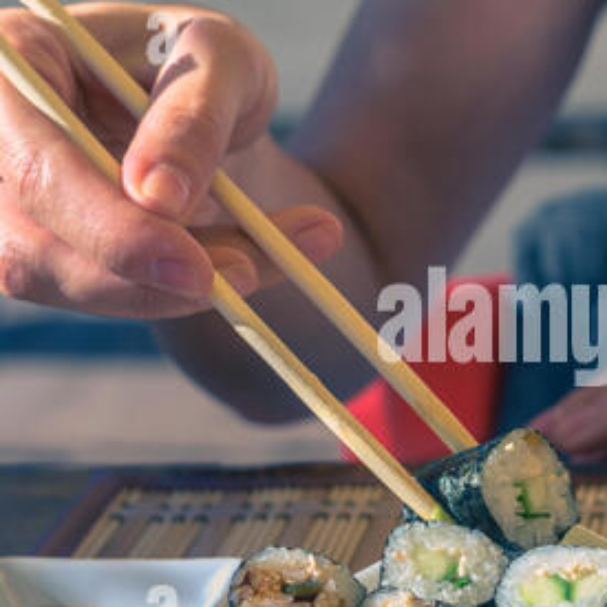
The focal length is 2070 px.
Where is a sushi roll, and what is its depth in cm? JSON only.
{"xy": [506, 491], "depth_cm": 45.7}
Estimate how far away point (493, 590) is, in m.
0.441
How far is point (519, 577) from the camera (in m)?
0.437
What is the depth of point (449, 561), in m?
0.444
